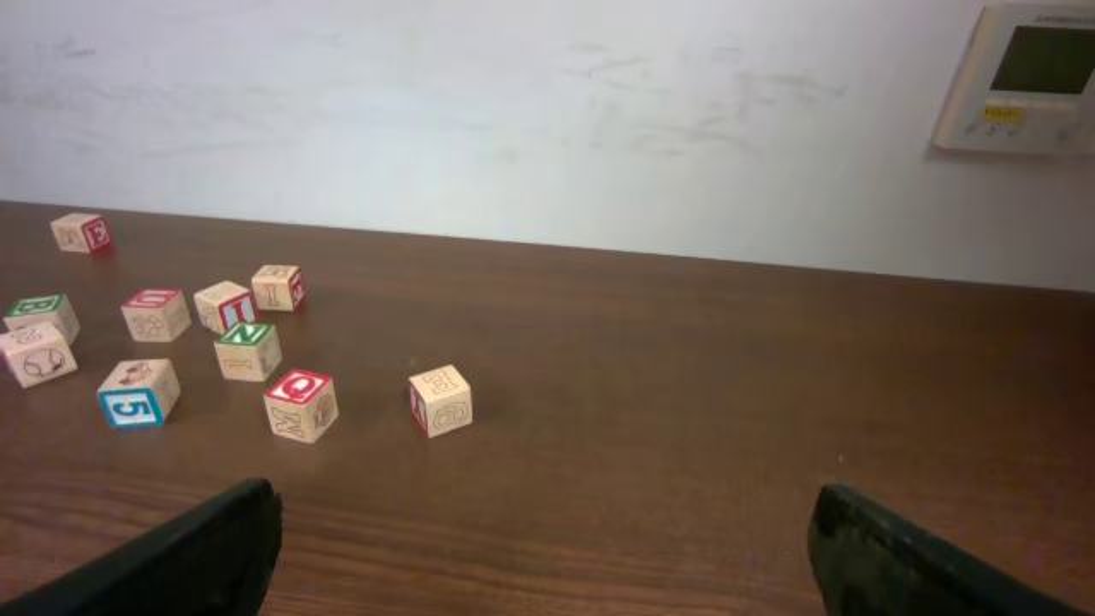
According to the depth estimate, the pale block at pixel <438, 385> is 351mm from the camera.
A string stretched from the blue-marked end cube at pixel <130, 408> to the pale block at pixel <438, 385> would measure 188mm.
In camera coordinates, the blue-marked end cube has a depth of 338mm.
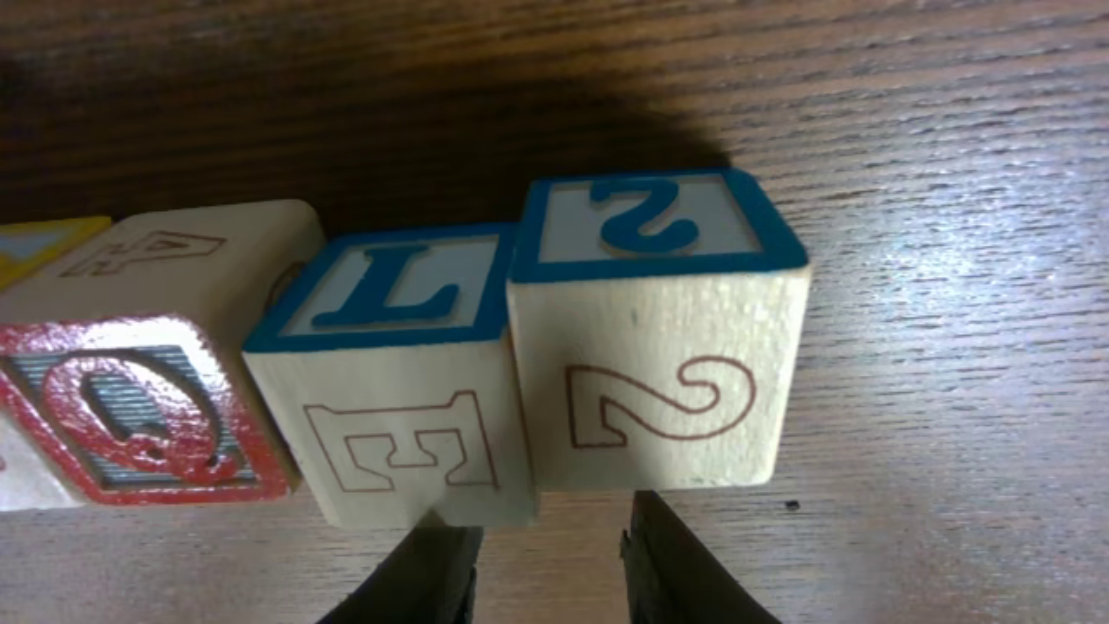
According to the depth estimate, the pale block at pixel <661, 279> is 53mm from the camera.
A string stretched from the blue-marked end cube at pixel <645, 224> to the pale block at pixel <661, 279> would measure 12mm.
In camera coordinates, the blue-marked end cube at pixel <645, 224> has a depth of 62mm.
